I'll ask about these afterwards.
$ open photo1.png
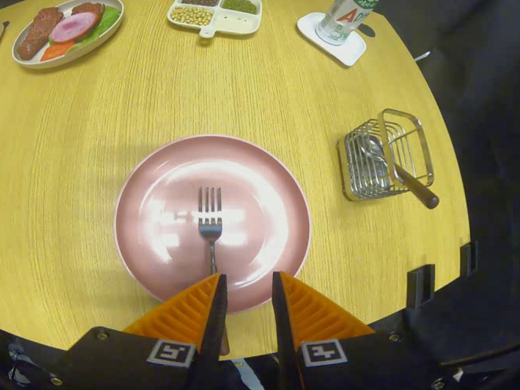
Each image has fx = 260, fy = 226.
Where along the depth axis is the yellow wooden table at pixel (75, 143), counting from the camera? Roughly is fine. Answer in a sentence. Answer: The yellow wooden table at pixel (75, 143) lies at roughly 240 mm from the camera.
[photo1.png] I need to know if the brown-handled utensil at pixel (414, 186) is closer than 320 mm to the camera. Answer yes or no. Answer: yes
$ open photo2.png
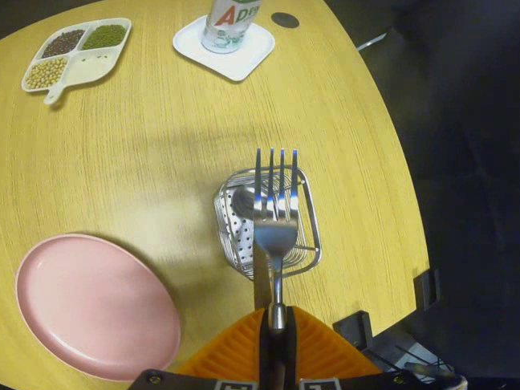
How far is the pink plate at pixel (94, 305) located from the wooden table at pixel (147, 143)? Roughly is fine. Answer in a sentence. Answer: Going straight from the pink plate at pixel (94, 305) to the wooden table at pixel (147, 143) covers 221 mm.
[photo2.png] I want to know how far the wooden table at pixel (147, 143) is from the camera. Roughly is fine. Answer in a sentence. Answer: As far as I can tell, the wooden table at pixel (147, 143) is 289 mm from the camera.
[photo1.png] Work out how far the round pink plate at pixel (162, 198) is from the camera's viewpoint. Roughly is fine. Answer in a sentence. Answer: The camera sees the round pink plate at pixel (162, 198) at a depth of 253 mm.
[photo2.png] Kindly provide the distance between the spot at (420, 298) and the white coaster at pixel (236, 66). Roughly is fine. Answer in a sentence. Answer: The white coaster at pixel (236, 66) lies at a distance from the spot at (420, 298) of about 524 mm.
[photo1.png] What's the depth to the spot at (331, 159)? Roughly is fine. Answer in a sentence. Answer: The image puts the spot at (331, 159) at a depth of 336 mm.
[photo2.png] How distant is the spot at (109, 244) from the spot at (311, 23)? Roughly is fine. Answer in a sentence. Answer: The segment joining the spot at (311, 23) and the spot at (109, 244) has a length of 558 mm.
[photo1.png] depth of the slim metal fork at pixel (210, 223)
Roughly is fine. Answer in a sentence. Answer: As far as I can tell, the slim metal fork at pixel (210, 223) is 261 mm from the camera.
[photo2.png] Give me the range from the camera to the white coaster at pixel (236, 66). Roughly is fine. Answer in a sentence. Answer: From the lens, the white coaster at pixel (236, 66) is about 339 mm away.
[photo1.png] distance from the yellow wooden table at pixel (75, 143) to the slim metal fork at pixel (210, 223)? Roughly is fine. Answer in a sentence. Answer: A straight line from the yellow wooden table at pixel (75, 143) to the slim metal fork at pixel (210, 223) would be 193 mm long.
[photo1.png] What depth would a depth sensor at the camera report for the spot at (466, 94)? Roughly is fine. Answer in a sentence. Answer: The distance between the lens and the spot at (466, 94) is 560 mm.
